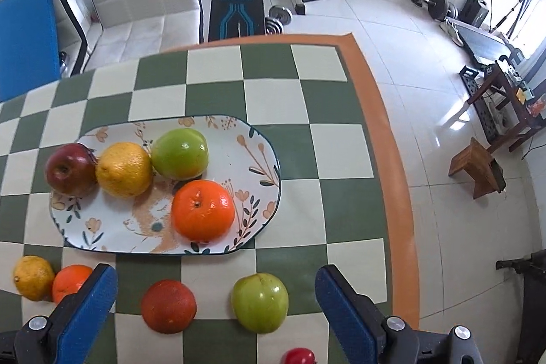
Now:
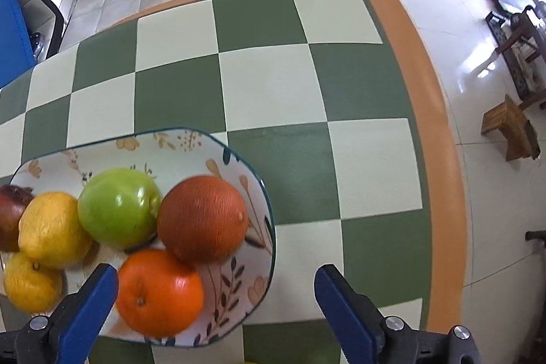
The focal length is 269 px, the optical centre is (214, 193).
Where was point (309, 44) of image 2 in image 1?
[300, 79]
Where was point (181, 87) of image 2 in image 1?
[218, 97]
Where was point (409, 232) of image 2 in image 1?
[366, 191]
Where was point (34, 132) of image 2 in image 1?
[95, 114]
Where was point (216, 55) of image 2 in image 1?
[242, 81]
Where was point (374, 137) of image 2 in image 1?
[339, 134]
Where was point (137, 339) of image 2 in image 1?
[178, 250]
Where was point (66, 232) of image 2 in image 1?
[141, 165]
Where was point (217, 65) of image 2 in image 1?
[242, 86]
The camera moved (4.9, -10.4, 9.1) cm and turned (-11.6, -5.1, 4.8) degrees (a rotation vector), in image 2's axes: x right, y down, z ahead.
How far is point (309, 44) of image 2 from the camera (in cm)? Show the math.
In image 1: (300, 79)
Lens distortion: too large to triangulate
Depth: about 19.6 cm
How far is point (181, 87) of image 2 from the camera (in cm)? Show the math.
In image 1: (218, 97)
Lens distortion: too large to triangulate
Depth: about 21.6 cm
